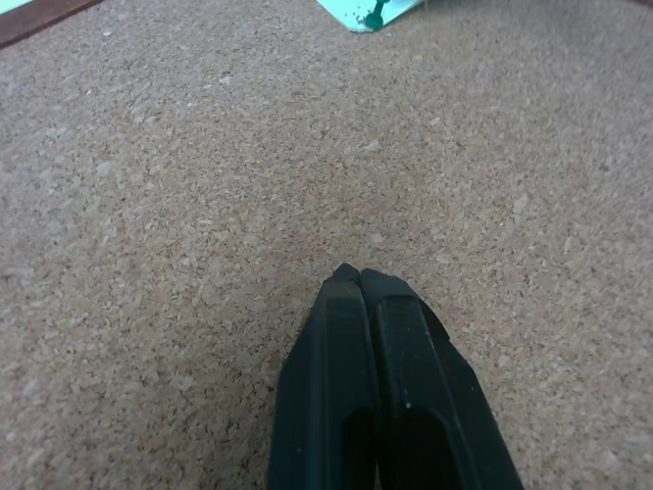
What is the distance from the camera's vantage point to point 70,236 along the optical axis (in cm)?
11.0

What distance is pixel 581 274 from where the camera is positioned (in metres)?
0.108

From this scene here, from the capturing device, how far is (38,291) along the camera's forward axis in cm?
10.1

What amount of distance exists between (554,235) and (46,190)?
149 millimetres

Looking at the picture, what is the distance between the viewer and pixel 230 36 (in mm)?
158

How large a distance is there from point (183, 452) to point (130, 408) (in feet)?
0.052

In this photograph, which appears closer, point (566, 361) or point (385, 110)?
point (566, 361)

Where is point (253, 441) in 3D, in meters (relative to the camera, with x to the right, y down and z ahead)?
(-0.016, 0.041, 0.086)

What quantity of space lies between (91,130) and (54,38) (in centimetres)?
5.8

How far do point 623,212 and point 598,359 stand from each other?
0.163 ft

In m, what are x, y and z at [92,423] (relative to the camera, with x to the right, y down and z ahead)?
(-0.051, 0.038, 0.087)

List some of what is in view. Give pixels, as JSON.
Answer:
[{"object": "small dark green pin", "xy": [377, 13]}]

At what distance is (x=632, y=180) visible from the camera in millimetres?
125

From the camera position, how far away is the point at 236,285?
0.340 ft

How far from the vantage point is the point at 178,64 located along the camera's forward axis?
0.486 ft

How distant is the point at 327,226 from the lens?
4.47 inches

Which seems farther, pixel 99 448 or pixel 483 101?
pixel 483 101

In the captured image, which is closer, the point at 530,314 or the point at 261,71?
the point at 530,314
